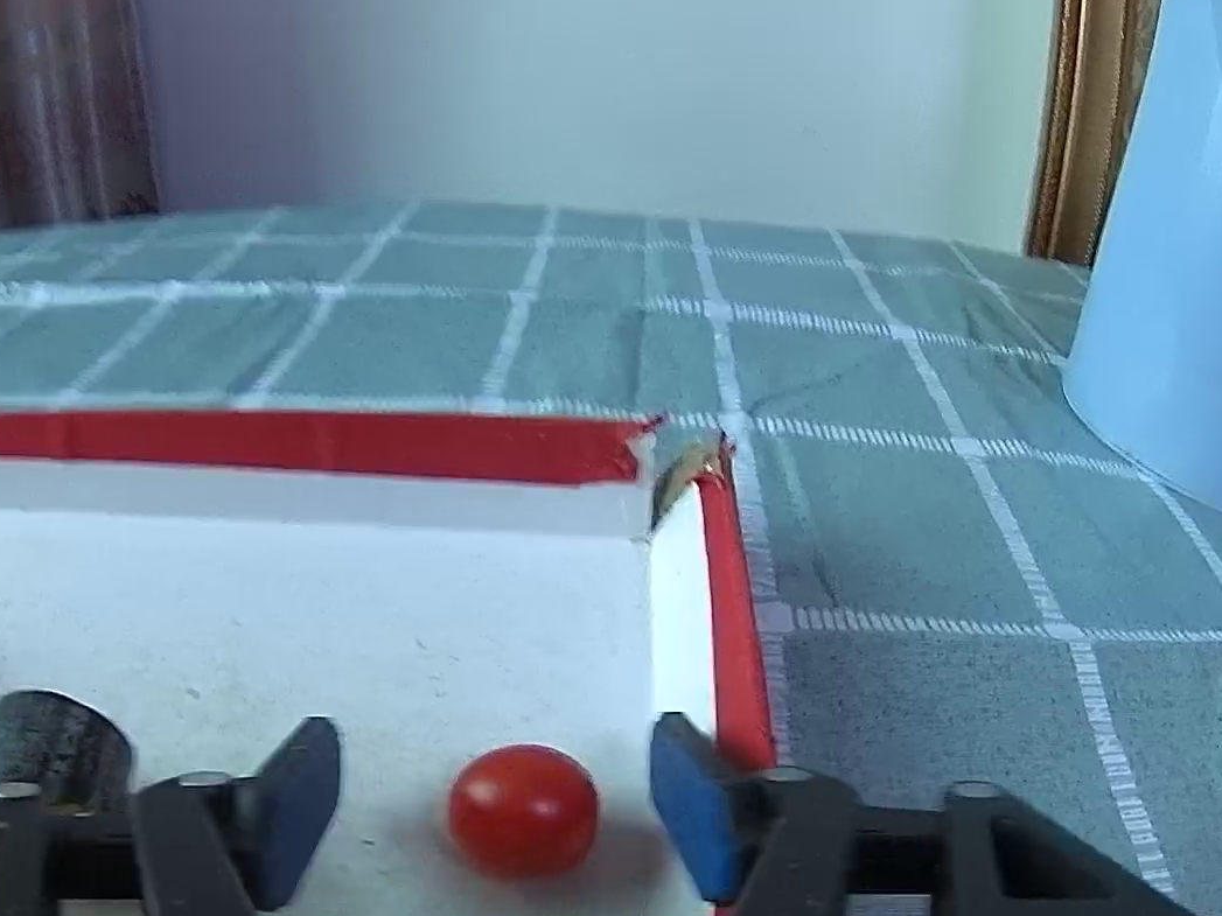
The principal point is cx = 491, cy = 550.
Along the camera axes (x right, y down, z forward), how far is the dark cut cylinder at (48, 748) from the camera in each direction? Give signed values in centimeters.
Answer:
[-7.8, 3.8, 13.5]
